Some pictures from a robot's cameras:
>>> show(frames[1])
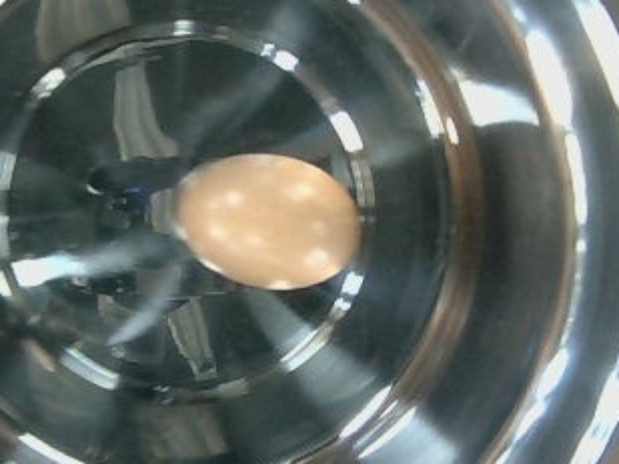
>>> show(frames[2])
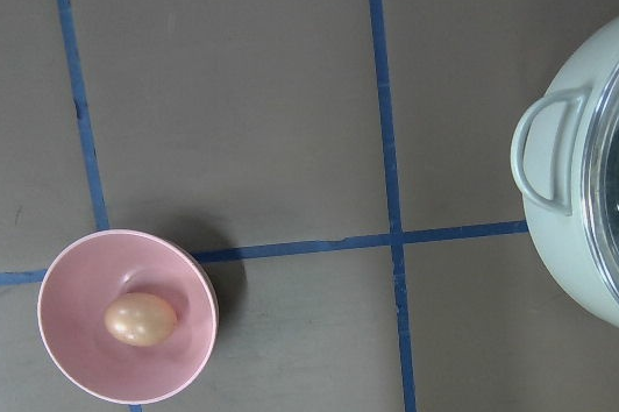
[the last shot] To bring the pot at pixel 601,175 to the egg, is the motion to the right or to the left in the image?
left
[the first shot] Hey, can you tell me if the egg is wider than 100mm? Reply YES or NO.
NO
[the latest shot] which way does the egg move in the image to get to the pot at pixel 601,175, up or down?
up
